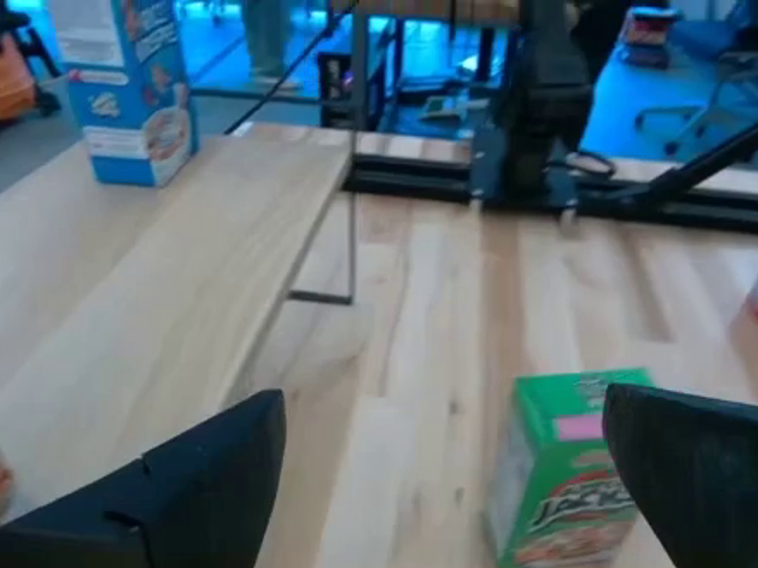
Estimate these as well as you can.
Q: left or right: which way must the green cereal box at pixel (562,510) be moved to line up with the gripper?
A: Left
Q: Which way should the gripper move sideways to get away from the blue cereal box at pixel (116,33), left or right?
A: Right
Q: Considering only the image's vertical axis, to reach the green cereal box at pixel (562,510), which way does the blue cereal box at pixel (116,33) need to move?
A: Down
